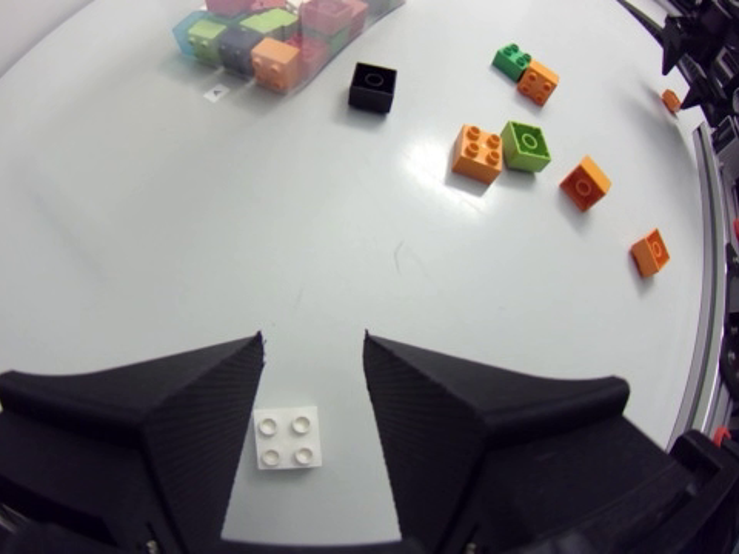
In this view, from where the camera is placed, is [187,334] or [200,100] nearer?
[187,334]

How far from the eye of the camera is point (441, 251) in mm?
215

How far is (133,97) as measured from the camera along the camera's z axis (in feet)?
0.715

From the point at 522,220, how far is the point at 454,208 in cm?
5.4

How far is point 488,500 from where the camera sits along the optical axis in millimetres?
45

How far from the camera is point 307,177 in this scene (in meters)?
0.216

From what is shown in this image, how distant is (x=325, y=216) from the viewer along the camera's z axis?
0.210m

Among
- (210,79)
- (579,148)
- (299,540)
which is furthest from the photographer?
(579,148)

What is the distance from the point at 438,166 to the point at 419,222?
0.048 m

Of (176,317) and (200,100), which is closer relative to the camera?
(176,317)

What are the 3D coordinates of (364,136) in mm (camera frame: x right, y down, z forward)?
(-2, -99, 232)

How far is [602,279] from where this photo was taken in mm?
232

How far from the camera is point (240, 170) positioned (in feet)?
0.693

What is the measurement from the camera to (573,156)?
0.869ft

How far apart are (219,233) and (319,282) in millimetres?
69

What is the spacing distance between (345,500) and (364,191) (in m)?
0.187

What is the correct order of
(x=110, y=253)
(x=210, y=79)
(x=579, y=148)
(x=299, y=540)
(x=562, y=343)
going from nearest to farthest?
(x=299, y=540) → (x=110, y=253) → (x=562, y=343) → (x=210, y=79) → (x=579, y=148)

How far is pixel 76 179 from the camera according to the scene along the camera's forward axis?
19.0 cm

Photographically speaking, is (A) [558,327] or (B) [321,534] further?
(A) [558,327]

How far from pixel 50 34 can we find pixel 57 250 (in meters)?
0.394

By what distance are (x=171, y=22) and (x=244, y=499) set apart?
0.359 meters

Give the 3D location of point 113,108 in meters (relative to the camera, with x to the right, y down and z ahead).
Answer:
(-0.214, -0.144, 0.212)

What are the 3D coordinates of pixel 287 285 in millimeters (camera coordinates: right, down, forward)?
(-47, 5, 194)
